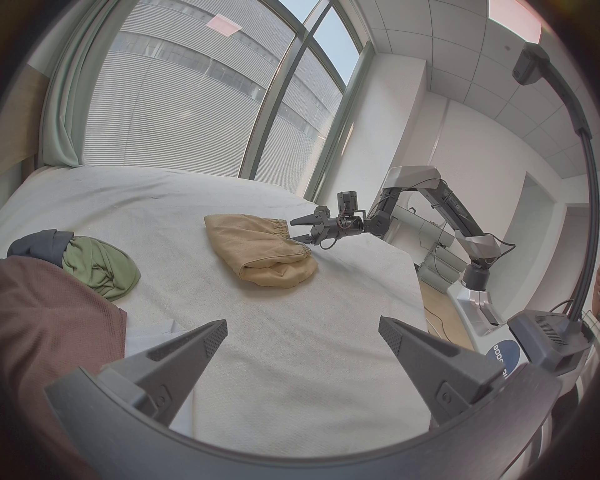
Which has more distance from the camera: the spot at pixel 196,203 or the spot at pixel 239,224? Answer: the spot at pixel 196,203
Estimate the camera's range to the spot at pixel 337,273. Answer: ~0.44 m
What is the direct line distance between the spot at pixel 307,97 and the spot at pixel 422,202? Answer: ~2.20 m
